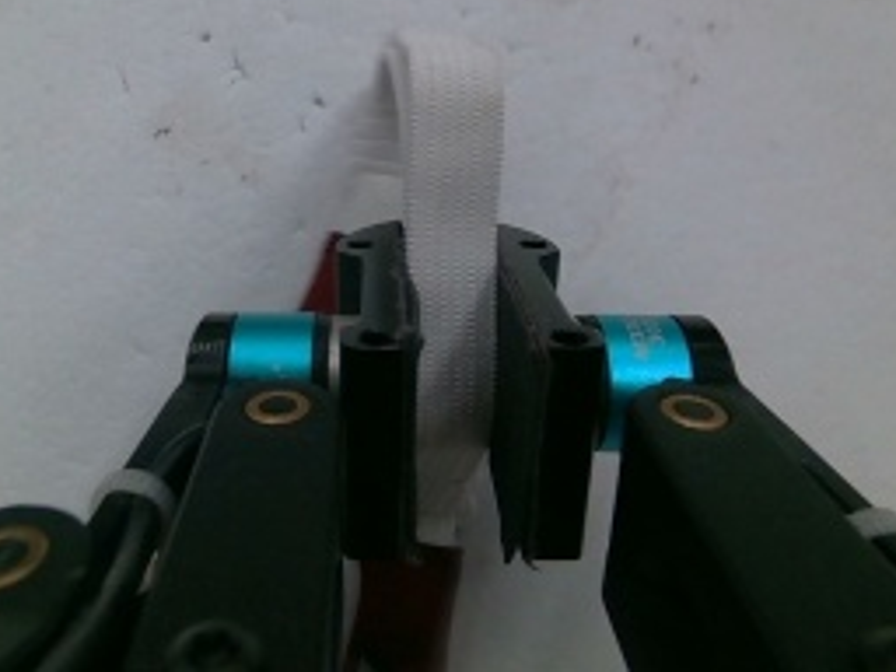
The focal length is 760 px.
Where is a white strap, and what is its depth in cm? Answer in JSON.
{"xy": [446, 68], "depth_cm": 9.0}
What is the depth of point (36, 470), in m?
0.117
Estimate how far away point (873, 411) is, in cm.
11.5
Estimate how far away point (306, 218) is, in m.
0.129
